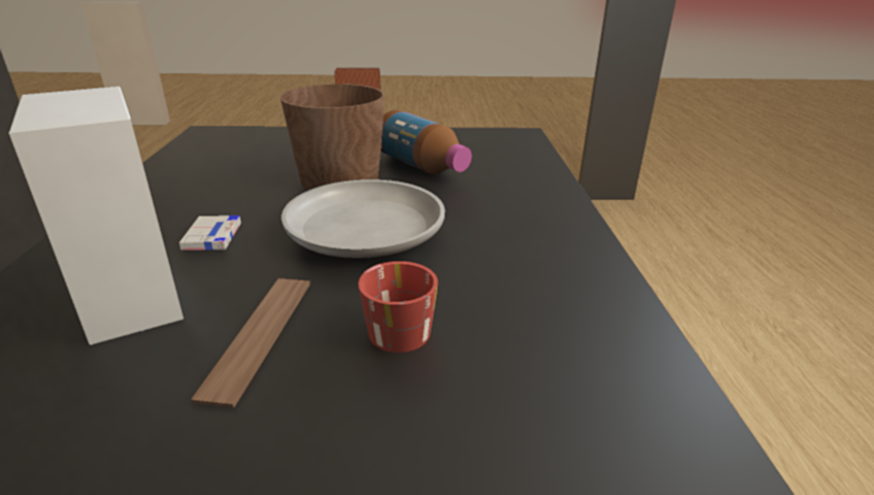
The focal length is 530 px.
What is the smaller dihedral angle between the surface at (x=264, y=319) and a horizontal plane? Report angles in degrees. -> Around 0°.
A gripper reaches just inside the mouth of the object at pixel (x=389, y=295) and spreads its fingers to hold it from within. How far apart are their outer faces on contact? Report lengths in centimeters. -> Around 5.0 centimeters.
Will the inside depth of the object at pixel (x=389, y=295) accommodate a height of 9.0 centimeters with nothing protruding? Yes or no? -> No.
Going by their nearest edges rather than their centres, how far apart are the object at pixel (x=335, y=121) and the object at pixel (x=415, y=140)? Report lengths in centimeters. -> Around 2.7 centimeters.
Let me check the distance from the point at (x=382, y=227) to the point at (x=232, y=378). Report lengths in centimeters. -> Around 22.9 centimeters.
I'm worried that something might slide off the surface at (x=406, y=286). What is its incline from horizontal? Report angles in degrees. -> Around 84°.
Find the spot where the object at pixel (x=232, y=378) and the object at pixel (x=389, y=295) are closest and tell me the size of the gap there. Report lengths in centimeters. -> Around 6.4 centimeters.
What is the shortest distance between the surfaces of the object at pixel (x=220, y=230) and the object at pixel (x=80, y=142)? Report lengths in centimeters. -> Around 2.1 centimeters.
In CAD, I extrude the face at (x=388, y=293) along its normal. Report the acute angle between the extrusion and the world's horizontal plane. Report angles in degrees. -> Around 7°.
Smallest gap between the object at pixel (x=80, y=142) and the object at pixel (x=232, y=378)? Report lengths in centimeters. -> Around 5.1 centimeters.
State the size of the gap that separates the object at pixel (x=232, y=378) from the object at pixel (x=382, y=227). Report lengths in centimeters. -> Around 3.2 centimeters.
